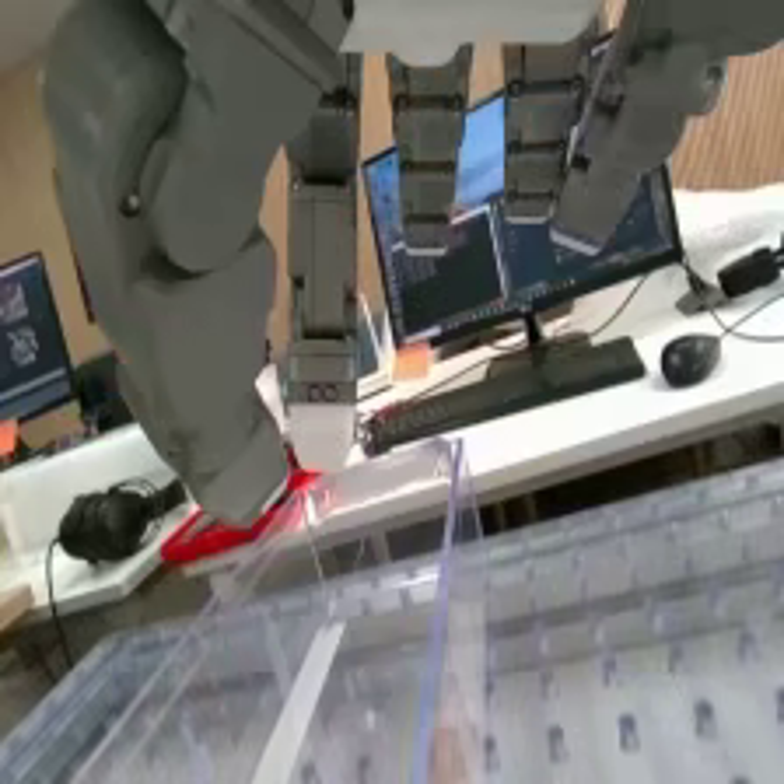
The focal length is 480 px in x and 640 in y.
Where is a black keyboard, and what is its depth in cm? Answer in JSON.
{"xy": [558, 372], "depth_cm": 78.6}
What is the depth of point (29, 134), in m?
3.14
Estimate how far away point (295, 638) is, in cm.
28.8
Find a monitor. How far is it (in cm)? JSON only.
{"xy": [36, 379], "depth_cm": 132.6}
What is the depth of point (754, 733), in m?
0.15
